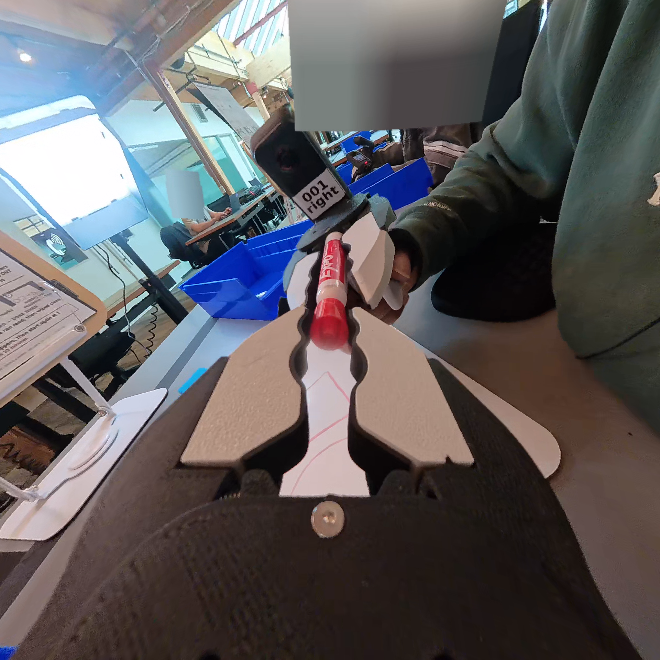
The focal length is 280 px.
Query: Depth reading at point (112, 90)?
Result: approximately 162.3 in
Query: Is point (348, 475) less than 4 in away from where the picture was taken? True or false?
Result: false
Query: Need depth of point (95, 362) from the camera.
Result: approximately 78.4 in
Query: For this photo, is point (138, 33) or point (283, 319) closer to the camera?
Result: point (283, 319)
Query: Less than 10 in from the camera: is that where point (632, 235) is? True or false?
Result: true
